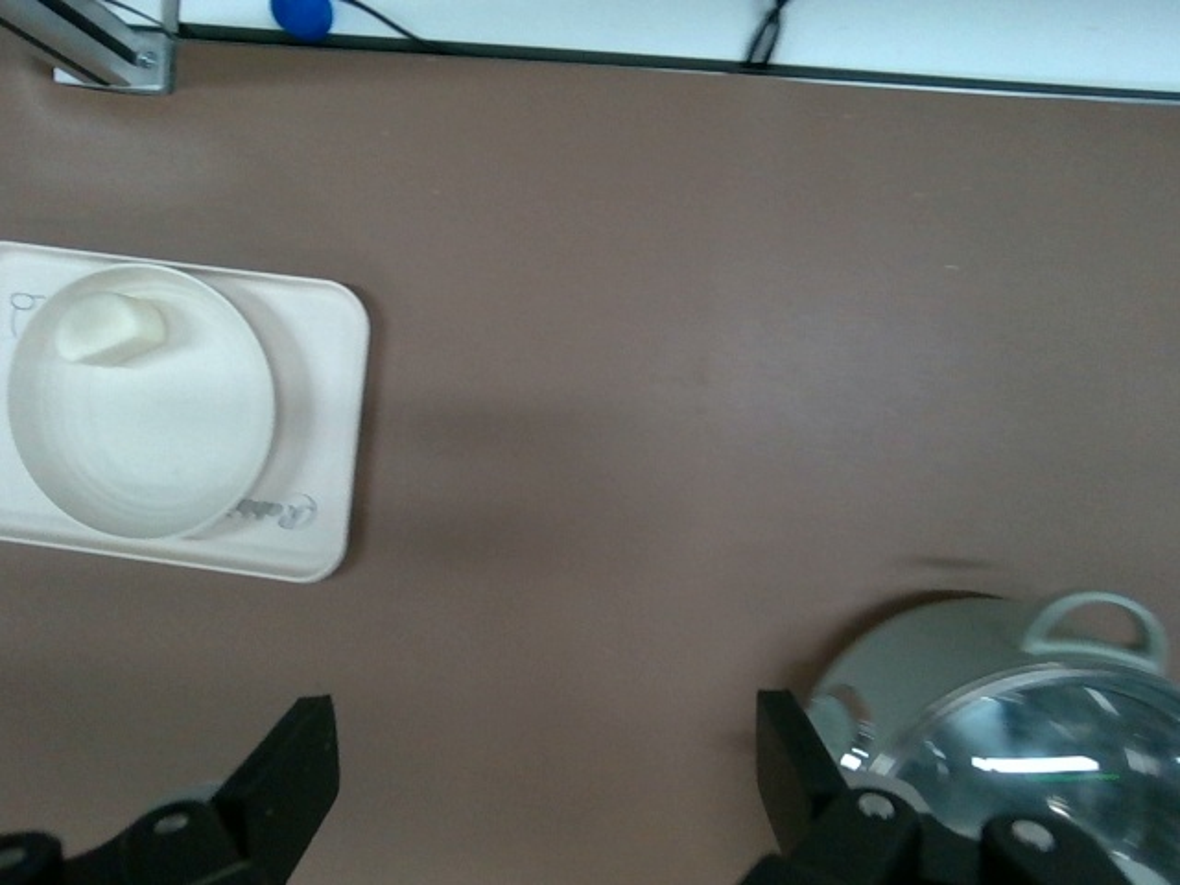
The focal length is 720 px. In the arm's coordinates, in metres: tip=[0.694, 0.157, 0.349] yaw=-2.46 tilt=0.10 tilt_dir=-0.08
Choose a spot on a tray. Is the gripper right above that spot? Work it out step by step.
Tray: at (284, 533)
Going straight down, the gripper lands at: (611, 506)
Gap right in the image ≈ -0.241 m
Gap up in the image ≈ -0.019 m
Image right, in the arm's axes = (cos(yaw), sin(yaw)) = (cos(-2.46), sin(-2.46)) = (-0.777, -0.630)
Image up, in the arm's axes = (-sin(yaw), cos(yaw)) = (0.630, -0.777)
Move = gap right × image right + gap up × image up = -0.241 × (-0.777, -0.630) + (-0.019) × (0.630, -0.777) = (0.175, 0.167) m
New position = tip + move = (0.694, 0.157) + (0.175, 0.167) = (0.869, 0.324) m
Distance to move = √(0.175² + 0.167²) = 0.242 m
Lined up (within 0.02 m)? 0.242 ≥ 0.02, so no
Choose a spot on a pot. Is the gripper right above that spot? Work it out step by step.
Pot: at (1083, 723)
Going straight down, the gripper lands at: (611, 506)
Gap right in the image ≈ 0.299 m
Gap up in the image ≈ -0.132 m
Image right, in the arm's axes = (cos(yaw), sin(yaw)) = (cos(-2.46), sin(-2.46)) = (-0.777, -0.630)
Image up, in the arm's axes = (-sin(yaw), cos(yaw)) = (0.630, -0.777)
Move = gap right × image right + gap up × image up = 0.299 × (-0.777, -0.630) + (-0.132) × (0.630, -0.777) = (-0.315, -0.086) m
New position = tip + move = (0.694, 0.157) + (-0.315, -0.086) = (0.379, 0.071) m
Distance to move = √((-0.315)² + (-0.086)²) = 0.327 m
Lined up (within 0.02 m)? 0.327 ≥ 0.02, so no
